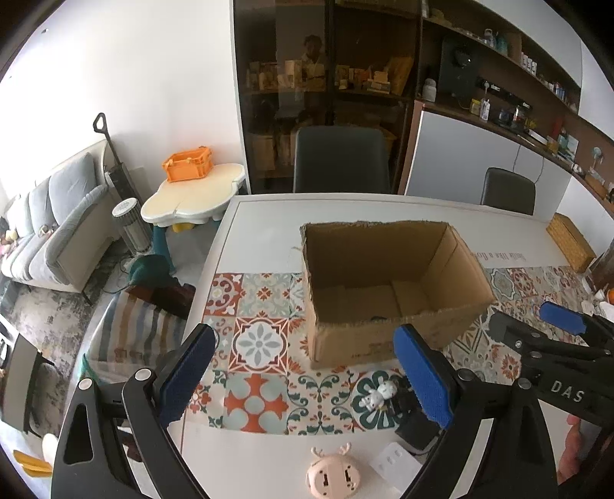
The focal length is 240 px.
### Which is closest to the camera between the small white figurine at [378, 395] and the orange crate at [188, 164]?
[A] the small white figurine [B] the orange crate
[A]

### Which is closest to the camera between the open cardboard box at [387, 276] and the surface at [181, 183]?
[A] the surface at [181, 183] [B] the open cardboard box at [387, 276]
[B]

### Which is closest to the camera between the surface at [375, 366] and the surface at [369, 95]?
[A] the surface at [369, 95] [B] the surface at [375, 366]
[B]

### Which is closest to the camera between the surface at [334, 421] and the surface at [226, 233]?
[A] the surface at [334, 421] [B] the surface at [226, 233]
[A]

